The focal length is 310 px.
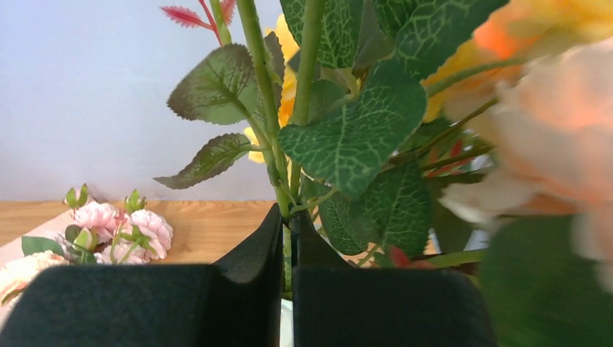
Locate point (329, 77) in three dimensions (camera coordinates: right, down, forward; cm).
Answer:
(0.9, -3.4, 11.2)

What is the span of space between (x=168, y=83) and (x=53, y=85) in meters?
0.126

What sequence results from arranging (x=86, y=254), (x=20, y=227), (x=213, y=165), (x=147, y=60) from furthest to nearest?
1. (x=20, y=227)
2. (x=86, y=254)
3. (x=147, y=60)
4. (x=213, y=165)

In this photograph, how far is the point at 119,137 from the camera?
412 millimetres

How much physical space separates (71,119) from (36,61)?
0.078 metres

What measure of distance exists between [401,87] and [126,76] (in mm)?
355

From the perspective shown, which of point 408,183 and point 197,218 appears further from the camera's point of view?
point 197,218

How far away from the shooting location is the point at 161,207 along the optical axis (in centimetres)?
50.9

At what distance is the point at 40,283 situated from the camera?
3.2 cm

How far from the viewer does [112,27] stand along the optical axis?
304 mm

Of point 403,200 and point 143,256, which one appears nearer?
point 403,200

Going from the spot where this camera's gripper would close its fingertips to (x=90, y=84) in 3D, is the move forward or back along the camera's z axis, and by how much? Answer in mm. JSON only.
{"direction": "forward", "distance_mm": 201}

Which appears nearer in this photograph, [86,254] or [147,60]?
[147,60]

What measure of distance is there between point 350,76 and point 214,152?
6.0cm

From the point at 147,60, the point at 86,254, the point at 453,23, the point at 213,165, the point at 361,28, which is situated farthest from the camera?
the point at 86,254

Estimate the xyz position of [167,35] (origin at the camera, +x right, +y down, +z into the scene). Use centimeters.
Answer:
(-13.9, -14.0, 31.5)

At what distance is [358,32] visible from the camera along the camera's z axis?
101mm

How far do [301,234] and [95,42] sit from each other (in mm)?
336

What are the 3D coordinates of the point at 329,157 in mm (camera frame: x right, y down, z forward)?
(7, -4, 82)

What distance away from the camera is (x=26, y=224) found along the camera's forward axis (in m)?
0.467

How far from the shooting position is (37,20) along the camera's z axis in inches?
11.60

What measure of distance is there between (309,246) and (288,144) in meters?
0.031

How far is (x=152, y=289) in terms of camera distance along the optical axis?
0.032 m

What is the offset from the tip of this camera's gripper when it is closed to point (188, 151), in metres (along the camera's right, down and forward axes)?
(-0.158, -0.048, 0.292)

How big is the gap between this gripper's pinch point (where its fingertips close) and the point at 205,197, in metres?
0.409

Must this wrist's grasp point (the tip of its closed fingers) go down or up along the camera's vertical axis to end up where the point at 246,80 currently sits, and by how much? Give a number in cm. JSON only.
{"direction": "up", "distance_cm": 5.1}

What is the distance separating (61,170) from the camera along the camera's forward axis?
0.449 m
